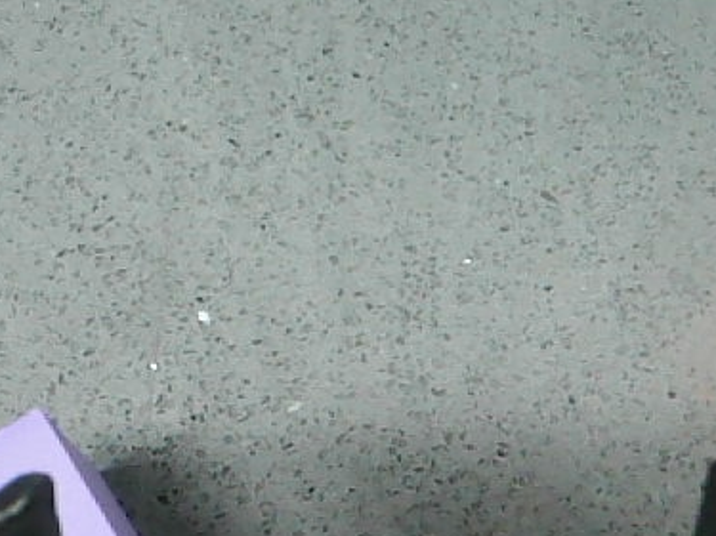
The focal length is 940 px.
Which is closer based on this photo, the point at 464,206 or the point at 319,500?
the point at 319,500

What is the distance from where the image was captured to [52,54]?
327 mm

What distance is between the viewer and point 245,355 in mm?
282

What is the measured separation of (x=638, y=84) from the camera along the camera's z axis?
330 mm

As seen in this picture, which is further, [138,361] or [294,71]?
[294,71]

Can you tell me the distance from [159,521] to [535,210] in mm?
151

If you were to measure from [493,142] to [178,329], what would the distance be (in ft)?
0.399

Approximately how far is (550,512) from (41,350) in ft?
0.510

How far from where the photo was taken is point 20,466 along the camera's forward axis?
20.4cm

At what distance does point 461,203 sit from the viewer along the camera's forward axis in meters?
0.307

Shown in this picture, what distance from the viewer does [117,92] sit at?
12.64 inches

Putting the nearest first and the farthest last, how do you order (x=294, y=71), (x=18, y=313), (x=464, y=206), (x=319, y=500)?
(x=319, y=500) < (x=18, y=313) < (x=464, y=206) < (x=294, y=71)

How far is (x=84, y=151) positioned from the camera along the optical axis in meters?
0.311

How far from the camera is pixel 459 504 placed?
26.5 cm

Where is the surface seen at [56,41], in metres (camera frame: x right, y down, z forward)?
(-0.104, -0.078, 0.329)

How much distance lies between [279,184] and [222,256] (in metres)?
0.032

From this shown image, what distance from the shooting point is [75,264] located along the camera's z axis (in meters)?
0.293

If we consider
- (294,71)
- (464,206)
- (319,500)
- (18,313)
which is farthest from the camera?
(294,71)

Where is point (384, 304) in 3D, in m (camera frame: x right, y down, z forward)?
(0.008, 0.011, 0.291)

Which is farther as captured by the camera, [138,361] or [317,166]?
[317,166]

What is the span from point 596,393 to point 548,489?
0.109 feet

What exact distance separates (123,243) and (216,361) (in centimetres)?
5.0

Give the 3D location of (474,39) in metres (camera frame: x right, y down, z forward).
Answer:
(0.042, -0.082, 0.337)
